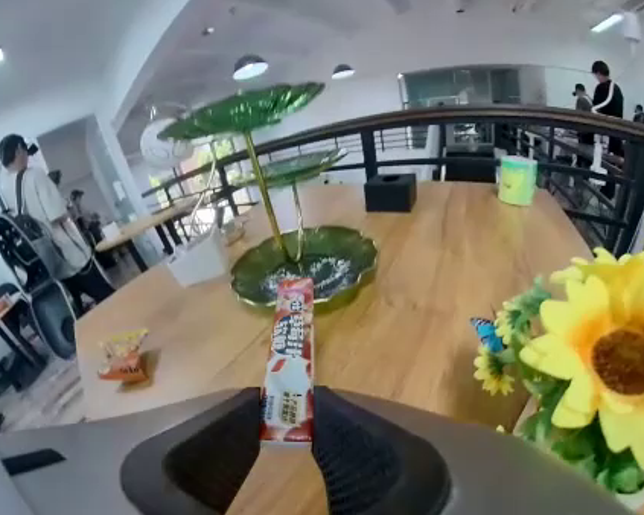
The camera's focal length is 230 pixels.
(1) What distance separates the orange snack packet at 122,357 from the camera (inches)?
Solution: Approximately 9.2 inches
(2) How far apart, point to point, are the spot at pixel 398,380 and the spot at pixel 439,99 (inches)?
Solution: Approximately 244.8 inches
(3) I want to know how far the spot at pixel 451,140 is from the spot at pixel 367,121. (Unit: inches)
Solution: Approximately 211.7 inches
